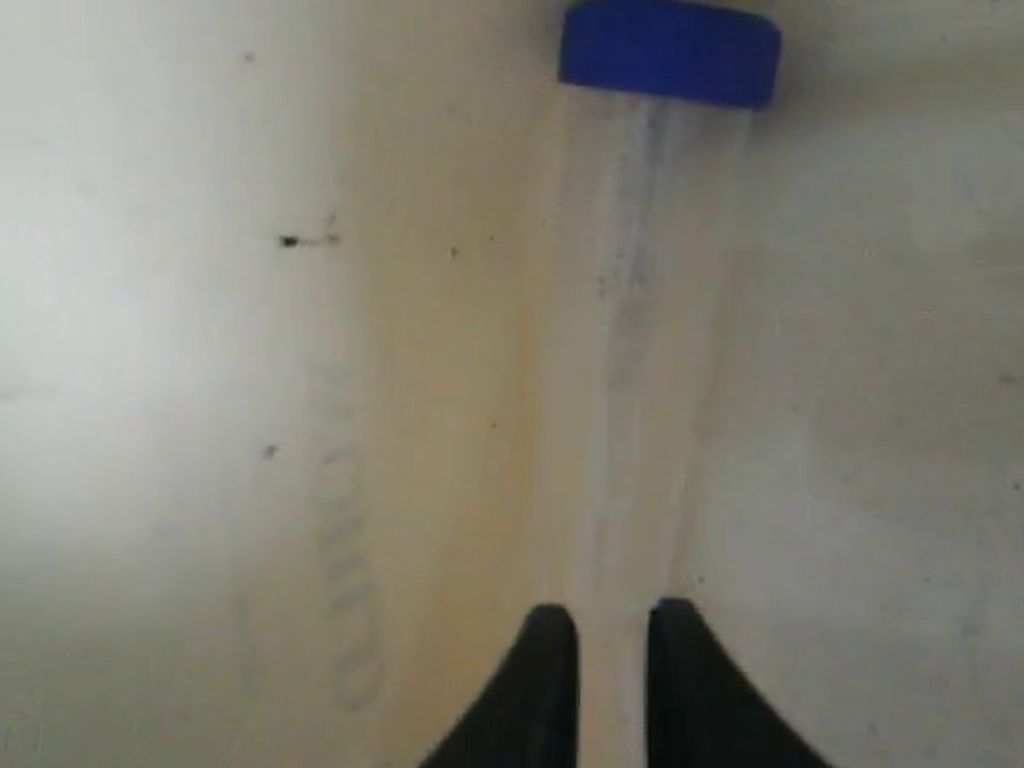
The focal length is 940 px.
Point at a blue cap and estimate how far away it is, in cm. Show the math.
Location: (675, 48)
Edge pixels: (563, 33), (776, 64)
Span in pixels = √((776 - 563)² + (64 - 33)²) = 215 px
Physical span ≈ 3.4 cm
Depth = focal length × physical span / span in pixels = 940 × 3.4 / 215 = 14.9 cm
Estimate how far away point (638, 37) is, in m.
0.139
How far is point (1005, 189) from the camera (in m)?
0.143
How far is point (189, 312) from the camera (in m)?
0.131
